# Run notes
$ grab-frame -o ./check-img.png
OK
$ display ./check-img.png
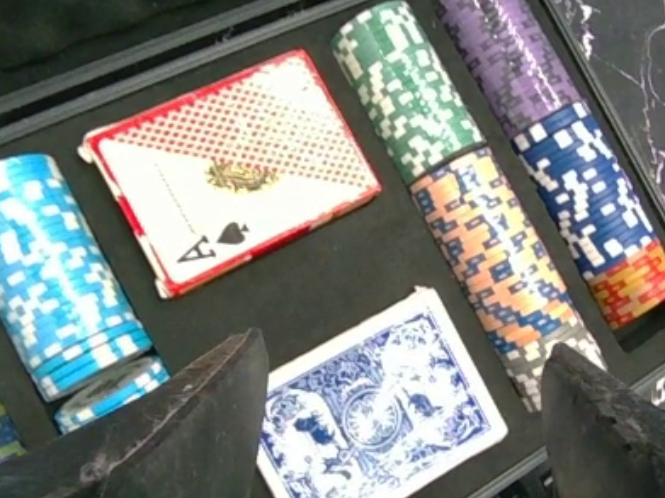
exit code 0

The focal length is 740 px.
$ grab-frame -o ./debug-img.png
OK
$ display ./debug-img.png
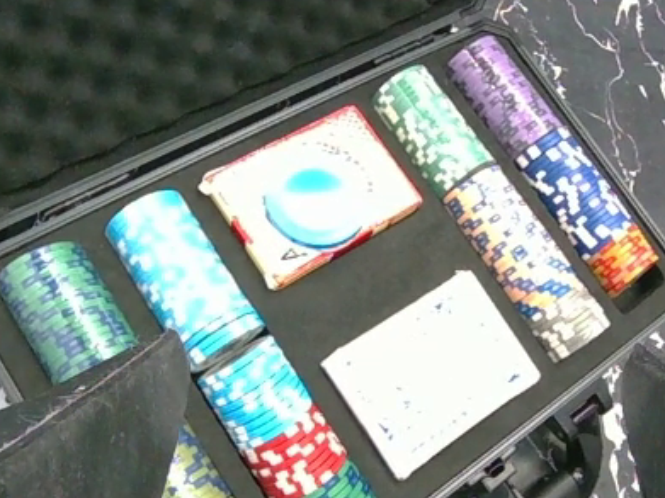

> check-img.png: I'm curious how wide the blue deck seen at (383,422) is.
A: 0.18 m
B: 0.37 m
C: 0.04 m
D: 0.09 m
D: 0.09 m
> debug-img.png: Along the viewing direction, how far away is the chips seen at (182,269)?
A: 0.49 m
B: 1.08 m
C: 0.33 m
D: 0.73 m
C: 0.33 m
